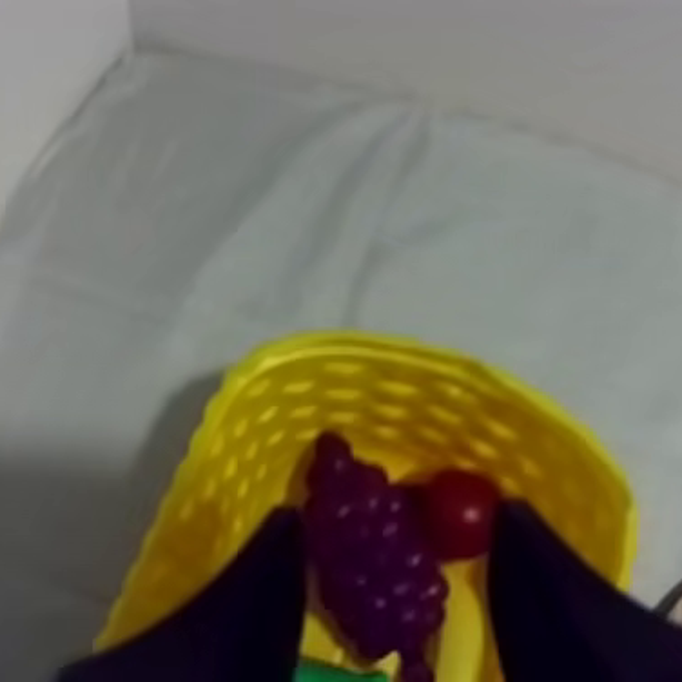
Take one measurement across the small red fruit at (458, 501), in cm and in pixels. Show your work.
Physical size ≈ 4.6 cm
Endpoints: (453, 468), (469, 557)
Size in the image = √((469 − 453)² + (557 − 468)²) = 90 px
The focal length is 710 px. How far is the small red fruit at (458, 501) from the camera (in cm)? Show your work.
Distance = focal length × physical size / size in the image = 710 × 4.6 / 90 = 36.3 cm
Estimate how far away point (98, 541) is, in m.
0.35
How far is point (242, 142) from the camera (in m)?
0.47
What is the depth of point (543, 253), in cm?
45.7
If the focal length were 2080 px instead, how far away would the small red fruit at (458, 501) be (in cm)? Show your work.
Distance = focal length × physical size / size in the image = 2080 × 4.6 / 90 = 106.3 cm
